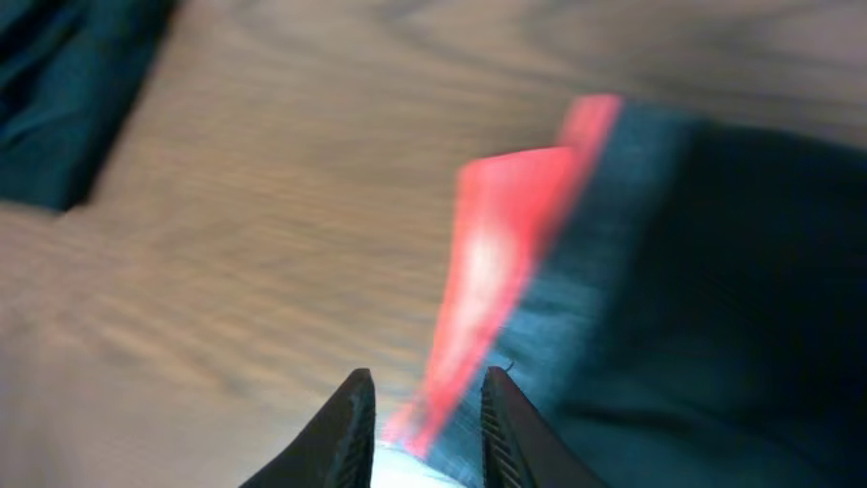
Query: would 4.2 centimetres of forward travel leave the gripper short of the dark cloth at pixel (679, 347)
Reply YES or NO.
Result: YES
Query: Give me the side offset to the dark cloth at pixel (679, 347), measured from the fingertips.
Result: Roughly 11.4 centimetres to the right for the dark cloth at pixel (679, 347).
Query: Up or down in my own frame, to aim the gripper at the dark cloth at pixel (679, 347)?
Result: In the gripper's own frame, the vertical direction toward the dark cloth at pixel (679, 347) is down.
